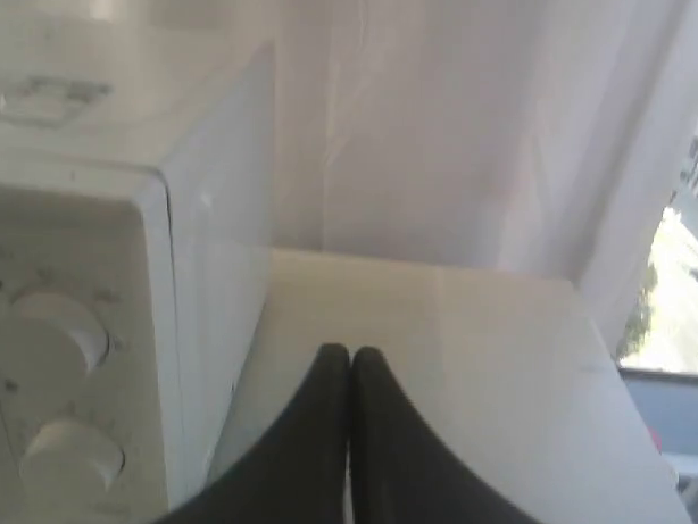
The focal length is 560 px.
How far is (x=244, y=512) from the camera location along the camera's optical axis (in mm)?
62

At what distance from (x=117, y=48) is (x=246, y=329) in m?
0.254

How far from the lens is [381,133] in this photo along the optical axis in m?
0.652

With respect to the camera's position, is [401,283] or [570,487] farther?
[401,283]

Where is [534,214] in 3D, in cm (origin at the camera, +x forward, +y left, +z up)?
(69.4, -23.0, 5.9)

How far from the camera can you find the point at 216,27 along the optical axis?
1.970 feet

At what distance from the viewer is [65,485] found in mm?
327

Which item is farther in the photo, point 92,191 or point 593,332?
point 593,332

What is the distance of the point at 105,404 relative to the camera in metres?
0.287

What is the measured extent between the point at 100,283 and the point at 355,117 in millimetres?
451

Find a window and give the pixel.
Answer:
(678,297)

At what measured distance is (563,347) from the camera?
598 mm

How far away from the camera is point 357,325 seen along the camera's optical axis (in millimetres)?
602

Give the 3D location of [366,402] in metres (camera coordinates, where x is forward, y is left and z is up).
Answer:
(0.092, -0.003, -0.023)

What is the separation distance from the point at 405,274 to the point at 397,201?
9.3 cm

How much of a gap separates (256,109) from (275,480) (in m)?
0.400

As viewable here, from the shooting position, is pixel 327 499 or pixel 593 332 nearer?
pixel 327 499

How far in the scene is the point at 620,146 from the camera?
0.631 m
